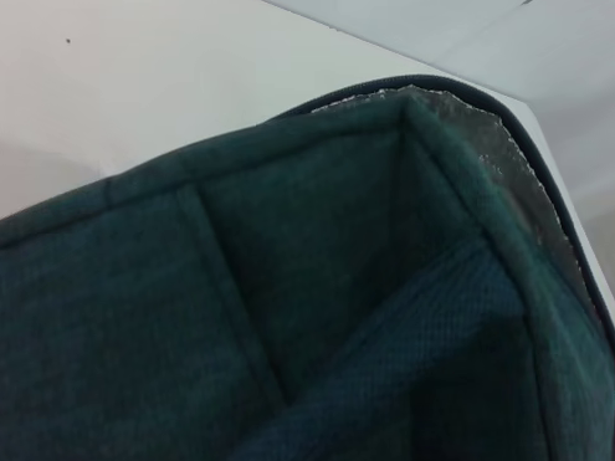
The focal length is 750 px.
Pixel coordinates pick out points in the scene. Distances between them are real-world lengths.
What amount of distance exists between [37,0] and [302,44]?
0.725 feet

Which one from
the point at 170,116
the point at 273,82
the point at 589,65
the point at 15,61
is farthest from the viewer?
the point at 589,65

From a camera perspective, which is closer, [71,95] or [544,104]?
[71,95]

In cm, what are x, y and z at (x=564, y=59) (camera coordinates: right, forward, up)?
(25.5, 74.8, 17.1)

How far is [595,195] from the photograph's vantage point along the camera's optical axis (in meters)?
1.364

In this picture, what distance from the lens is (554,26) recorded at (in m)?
0.671

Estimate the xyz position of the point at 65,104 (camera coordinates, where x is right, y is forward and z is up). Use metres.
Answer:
(-0.111, 0.353, 0.058)

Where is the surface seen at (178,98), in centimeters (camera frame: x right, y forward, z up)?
(-7.1, 41.7, 7.2)

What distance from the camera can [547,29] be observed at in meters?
0.673

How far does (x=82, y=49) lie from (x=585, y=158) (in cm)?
91.0

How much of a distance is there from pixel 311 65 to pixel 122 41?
177 millimetres

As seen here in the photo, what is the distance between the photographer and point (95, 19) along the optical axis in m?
0.392

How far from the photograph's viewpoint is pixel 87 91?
368mm

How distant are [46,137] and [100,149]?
2.7 cm

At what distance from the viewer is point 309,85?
0.532 m

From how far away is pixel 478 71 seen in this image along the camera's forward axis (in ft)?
2.388

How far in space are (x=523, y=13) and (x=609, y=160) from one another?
0.611 meters

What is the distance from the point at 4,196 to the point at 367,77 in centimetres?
35.9

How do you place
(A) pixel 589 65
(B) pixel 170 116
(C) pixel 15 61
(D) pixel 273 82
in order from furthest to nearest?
(A) pixel 589 65, (D) pixel 273 82, (B) pixel 170 116, (C) pixel 15 61

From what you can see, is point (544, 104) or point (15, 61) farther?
point (544, 104)

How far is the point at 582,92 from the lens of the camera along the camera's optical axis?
0.851 metres

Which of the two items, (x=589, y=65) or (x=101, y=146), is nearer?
(x=101, y=146)

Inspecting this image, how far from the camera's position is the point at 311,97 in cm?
52.6
